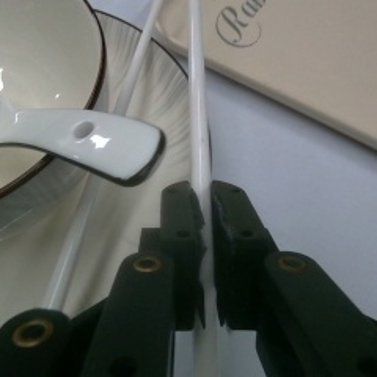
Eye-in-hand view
Camera-to-point at <247, 90> range? A rough figure will do.
Answer:
Its depth is about 20 cm.
How long would a straight line from the point at <242, 291> to the point at <247, 90> be? A rough figure will do.
Answer:
That's roughly 15 cm.
Depth order question: does the point at <335, 82> come after the point at <154, 140> going away from the camera?
Answer:
yes
camera to the point at <22, 19> distance pls
A rough figure will do.
Answer:
It's about 13 cm away.
Is the point at <313, 77> less than 37 cm from the camera?
Answer:
yes
